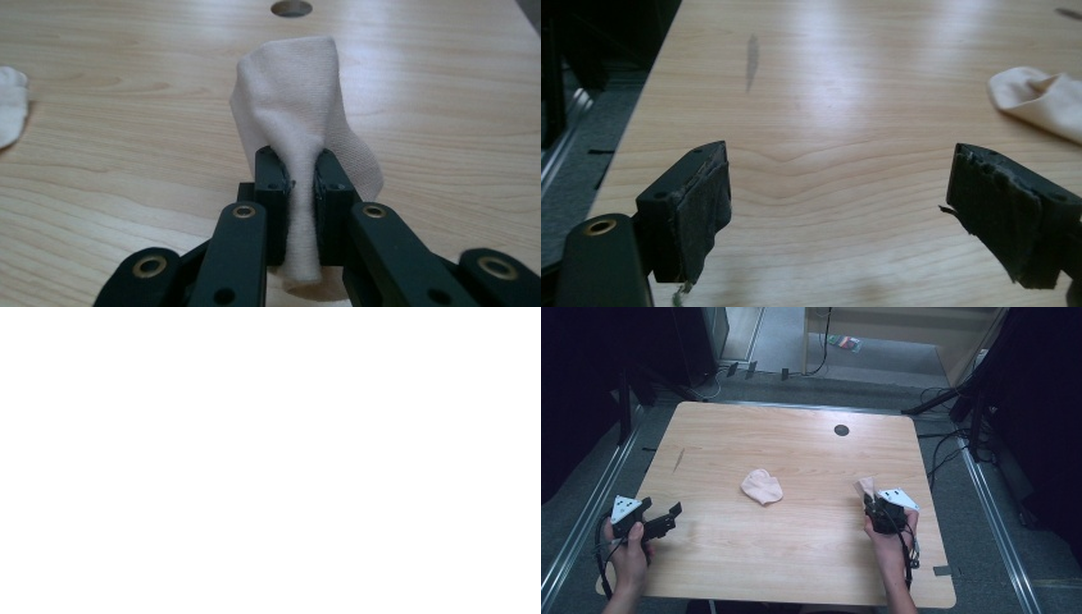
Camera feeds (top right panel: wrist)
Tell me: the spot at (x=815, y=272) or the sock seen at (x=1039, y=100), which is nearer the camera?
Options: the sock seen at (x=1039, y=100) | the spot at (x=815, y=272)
the spot at (x=815, y=272)
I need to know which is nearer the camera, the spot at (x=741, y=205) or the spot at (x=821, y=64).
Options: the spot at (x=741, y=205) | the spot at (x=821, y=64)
the spot at (x=741, y=205)
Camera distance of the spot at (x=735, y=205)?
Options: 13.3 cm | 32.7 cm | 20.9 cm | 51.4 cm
13.3 cm
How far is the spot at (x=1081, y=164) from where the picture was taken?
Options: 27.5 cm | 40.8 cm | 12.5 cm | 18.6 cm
18.6 cm
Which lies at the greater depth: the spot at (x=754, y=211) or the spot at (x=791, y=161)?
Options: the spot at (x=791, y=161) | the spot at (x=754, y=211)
the spot at (x=791, y=161)
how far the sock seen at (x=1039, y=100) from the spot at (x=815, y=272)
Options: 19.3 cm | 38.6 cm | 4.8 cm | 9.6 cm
19.3 cm
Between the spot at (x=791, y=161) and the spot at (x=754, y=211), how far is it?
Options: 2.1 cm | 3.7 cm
3.7 cm
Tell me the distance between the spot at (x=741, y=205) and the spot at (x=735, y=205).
0.3 cm
